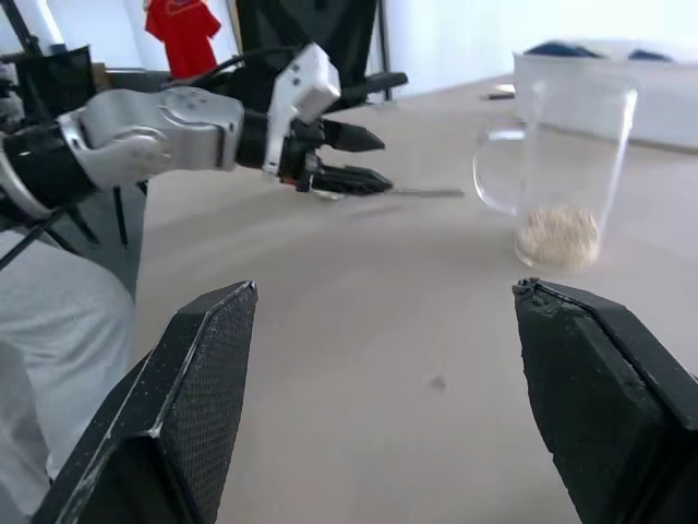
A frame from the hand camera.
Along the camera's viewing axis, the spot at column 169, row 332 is 0.07 metres out.
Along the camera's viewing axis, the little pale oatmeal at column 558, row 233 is 0.29 metres out.
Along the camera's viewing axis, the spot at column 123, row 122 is 0.31 metres out.
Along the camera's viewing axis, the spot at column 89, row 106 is 0.32 metres out.
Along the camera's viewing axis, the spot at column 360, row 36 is 1.02 metres out.
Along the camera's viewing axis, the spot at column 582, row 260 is 0.28 metres out.
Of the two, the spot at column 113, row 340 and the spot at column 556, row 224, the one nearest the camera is the spot at column 556, row 224.
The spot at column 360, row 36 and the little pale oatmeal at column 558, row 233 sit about 0.90 metres from each other.
